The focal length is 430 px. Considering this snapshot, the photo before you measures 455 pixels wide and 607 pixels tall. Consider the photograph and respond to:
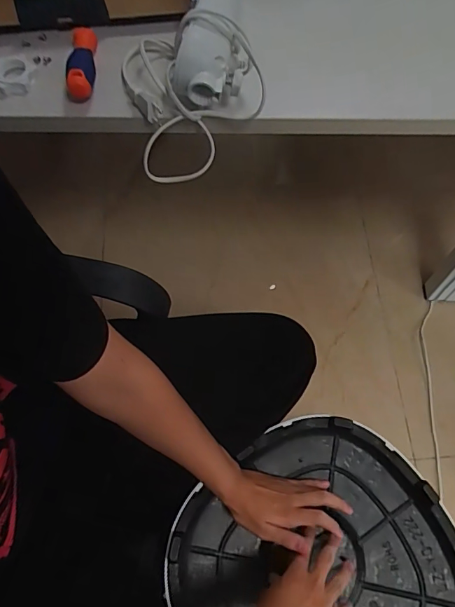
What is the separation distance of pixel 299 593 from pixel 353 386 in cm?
76.6

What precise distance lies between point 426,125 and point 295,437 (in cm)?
46.2

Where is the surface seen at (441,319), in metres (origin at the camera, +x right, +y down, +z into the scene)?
(0.642, 0.049, 1.297)

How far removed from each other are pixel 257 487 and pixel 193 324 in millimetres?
245

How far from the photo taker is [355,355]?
1252 mm

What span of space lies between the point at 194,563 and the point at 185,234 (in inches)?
36.02

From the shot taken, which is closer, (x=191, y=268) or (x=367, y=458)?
(x=367, y=458)

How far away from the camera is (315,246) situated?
1.263 metres

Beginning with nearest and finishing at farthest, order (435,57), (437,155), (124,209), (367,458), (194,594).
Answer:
(194,594) → (367,458) → (435,57) → (437,155) → (124,209)

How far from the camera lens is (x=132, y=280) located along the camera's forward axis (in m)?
0.594

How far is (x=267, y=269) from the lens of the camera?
1.319 m

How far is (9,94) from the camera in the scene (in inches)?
20.26

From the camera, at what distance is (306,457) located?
0.654m

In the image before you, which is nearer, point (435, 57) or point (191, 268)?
point (435, 57)

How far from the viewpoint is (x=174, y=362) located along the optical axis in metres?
0.646

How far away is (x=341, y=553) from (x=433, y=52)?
919mm

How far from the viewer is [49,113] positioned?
0.517 meters

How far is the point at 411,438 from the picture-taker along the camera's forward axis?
1165 mm

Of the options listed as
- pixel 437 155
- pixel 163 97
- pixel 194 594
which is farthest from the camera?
pixel 437 155

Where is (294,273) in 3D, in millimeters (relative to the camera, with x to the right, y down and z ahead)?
(202, -92, 1303)

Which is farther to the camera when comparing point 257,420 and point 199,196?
point 199,196

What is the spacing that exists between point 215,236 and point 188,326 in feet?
2.249

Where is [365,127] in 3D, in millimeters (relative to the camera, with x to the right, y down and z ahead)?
(173, -221, 542)
